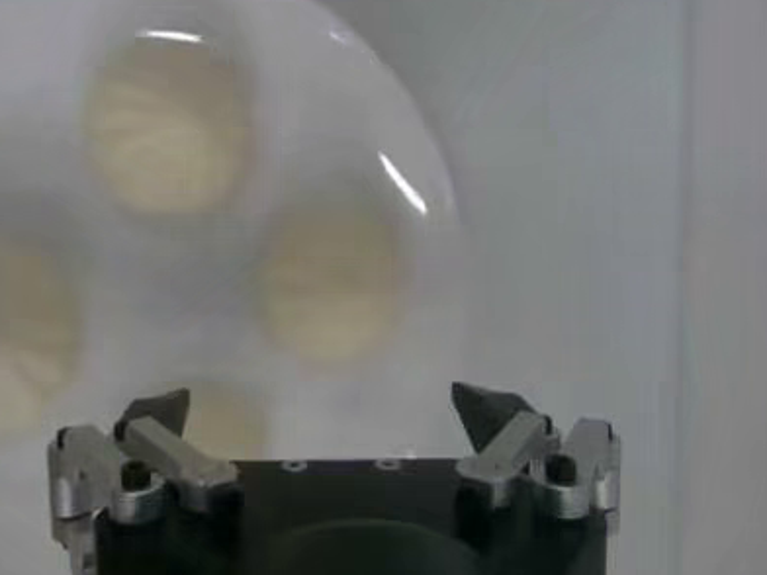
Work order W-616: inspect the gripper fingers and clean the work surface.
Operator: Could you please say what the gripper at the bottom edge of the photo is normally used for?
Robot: It is normally used for grasping and holding objects.
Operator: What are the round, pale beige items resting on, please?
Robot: On a white plate
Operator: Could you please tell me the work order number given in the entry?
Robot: W-616
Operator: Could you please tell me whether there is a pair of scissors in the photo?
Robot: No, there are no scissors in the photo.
Operator: In the real world, how wide is the baozi at (167, 120)? Answer in cm. Answer in a sentence.
Robot: The estimated width of the baozi at (167, 120) is 7.9 cm.
